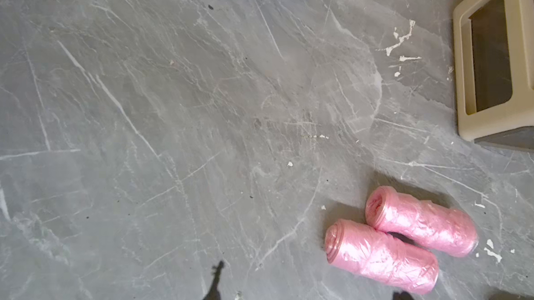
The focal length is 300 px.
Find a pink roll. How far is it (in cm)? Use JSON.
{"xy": [365, 251], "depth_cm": 25.5}
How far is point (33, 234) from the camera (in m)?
0.225
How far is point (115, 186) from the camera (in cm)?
24.5
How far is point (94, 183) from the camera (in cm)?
24.2
